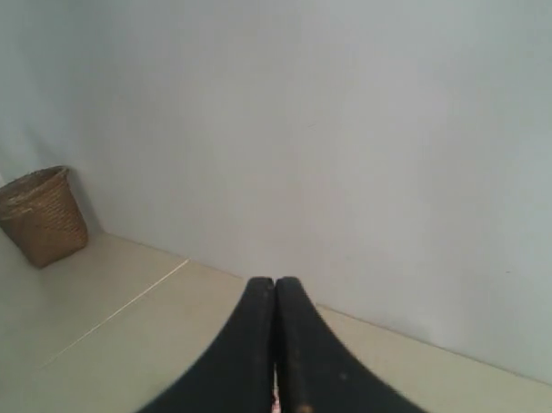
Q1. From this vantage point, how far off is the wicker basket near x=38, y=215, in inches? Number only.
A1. 38

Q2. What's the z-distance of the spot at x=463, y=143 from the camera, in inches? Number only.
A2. 19

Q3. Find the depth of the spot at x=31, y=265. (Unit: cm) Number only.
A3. 111

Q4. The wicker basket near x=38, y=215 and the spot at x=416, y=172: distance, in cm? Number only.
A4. 81

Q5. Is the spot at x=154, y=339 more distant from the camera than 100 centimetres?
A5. no

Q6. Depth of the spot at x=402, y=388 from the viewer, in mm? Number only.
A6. 658

